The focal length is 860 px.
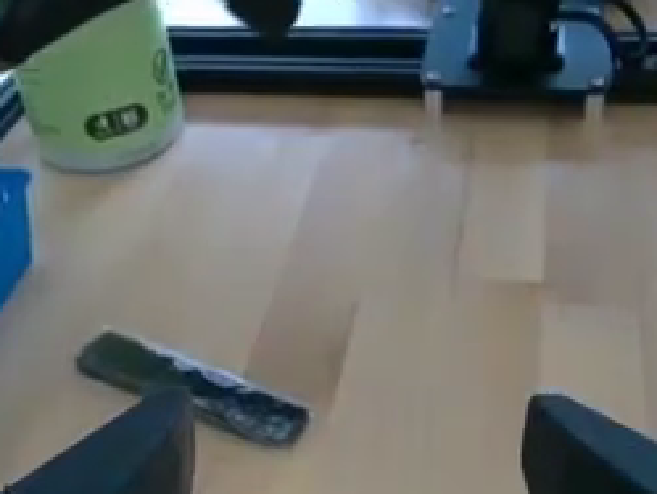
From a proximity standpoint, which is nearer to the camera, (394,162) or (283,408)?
(283,408)

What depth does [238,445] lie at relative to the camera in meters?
0.385

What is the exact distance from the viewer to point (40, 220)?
532mm

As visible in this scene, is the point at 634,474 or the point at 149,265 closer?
the point at 634,474

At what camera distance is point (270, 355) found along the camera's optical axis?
0.427 meters

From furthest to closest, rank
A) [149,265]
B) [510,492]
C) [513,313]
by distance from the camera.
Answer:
[149,265] > [513,313] > [510,492]

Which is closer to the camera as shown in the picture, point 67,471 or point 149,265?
point 67,471

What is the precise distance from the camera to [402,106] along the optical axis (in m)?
0.610

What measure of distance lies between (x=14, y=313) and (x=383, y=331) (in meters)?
0.205

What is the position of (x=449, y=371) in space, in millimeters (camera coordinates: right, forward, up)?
(58, 412, -60)

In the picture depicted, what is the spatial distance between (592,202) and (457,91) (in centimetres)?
13.0

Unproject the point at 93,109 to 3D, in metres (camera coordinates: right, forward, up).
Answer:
(-0.151, 0.542, 0.088)

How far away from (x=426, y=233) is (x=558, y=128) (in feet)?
0.461

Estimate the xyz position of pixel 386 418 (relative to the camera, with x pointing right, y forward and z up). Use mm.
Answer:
(26, 392, -79)

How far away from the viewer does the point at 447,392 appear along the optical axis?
40.1 cm

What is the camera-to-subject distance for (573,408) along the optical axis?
0.102 meters

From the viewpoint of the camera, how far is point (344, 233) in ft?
1.646

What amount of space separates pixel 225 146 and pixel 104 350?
0.655ft

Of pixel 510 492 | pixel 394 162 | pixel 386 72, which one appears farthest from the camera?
pixel 386 72

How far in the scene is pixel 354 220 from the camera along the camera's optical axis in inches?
20.10

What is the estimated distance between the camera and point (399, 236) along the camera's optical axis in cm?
49.6

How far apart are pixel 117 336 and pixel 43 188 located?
16.9 centimetres

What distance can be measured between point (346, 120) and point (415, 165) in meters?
0.076
